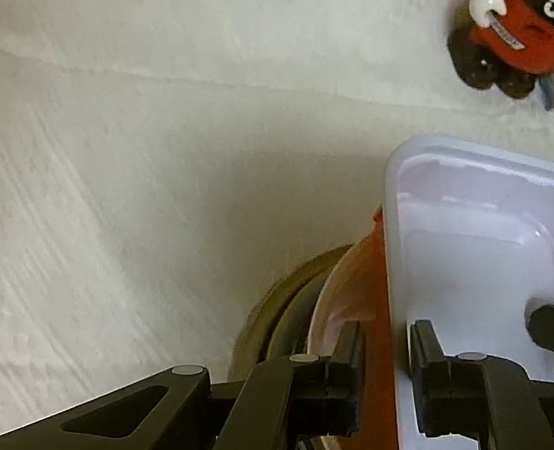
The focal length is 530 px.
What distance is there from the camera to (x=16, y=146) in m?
0.309

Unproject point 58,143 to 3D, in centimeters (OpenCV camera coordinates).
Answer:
(-14.2, -4.9, 32.3)

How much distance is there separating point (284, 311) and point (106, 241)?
126mm

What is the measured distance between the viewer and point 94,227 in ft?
1.034

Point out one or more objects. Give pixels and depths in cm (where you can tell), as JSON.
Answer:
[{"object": "red-orange bowl", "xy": [363, 276]}, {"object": "white rectangular plastic tray", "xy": [492, 248], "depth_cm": 21.9}]

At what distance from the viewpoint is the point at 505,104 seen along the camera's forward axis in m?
0.459

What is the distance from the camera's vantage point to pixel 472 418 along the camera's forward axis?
0.097m

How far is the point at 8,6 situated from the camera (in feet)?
1.037

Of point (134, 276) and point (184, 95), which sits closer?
point (134, 276)

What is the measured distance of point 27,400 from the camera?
26.6 centimetres

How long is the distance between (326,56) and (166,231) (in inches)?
7.39

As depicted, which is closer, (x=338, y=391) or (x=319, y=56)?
(x=338, y=391)

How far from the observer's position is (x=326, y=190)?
1.213 feet

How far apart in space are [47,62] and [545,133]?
430 millimetres

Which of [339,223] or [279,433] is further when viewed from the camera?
[339,223]

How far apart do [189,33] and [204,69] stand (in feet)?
0.097

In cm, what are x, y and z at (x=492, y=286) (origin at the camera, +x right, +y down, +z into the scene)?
(8.9, 2.7, 21.2)

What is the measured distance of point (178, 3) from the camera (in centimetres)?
36.3
